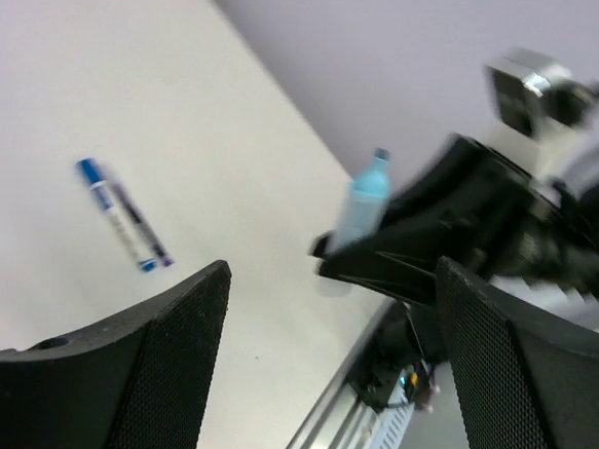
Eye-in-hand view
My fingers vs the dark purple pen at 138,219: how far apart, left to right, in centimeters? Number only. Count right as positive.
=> -21.9
